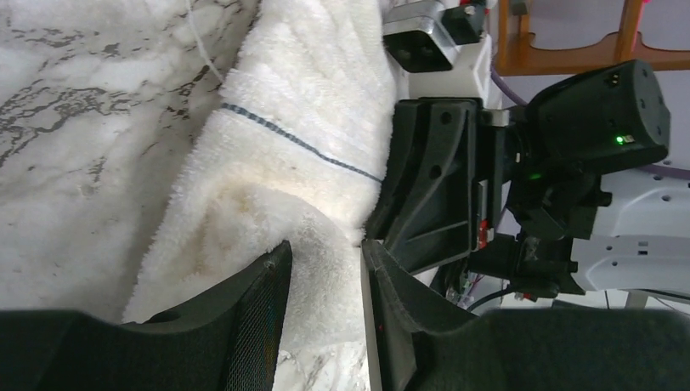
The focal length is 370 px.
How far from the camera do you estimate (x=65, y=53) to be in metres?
0.100

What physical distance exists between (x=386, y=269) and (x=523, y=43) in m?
0.599

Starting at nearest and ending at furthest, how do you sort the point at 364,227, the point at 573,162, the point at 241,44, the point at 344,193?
the point at 241,44
the point at 344,193
the point at 364,227
the point at 573,162

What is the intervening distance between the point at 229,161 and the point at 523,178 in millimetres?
242

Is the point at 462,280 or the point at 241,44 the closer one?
the point at 241,44

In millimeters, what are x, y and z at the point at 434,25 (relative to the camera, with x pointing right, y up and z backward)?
(50, 96, -208)

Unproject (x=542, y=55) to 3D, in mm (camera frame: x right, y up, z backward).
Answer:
(275, 195, -515)

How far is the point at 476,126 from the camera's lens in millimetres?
226

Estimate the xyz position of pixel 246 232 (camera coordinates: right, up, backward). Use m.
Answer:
(-0.036, -0.013, -0.134)

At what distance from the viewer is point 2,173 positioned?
0.301ft

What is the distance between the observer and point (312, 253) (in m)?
0.155

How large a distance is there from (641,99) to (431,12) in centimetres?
13.8

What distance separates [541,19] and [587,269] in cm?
42.9

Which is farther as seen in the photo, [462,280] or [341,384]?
[462,280]

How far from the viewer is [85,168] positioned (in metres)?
0.107

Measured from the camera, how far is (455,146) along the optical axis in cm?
21.5

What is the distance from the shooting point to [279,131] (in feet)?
0.502

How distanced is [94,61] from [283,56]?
6.8cm

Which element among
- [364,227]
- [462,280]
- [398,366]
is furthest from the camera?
[462,280]

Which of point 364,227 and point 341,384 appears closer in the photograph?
point 364,227

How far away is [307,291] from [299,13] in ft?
0.385

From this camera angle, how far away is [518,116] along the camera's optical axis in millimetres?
281

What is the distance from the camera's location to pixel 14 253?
0.313 feet
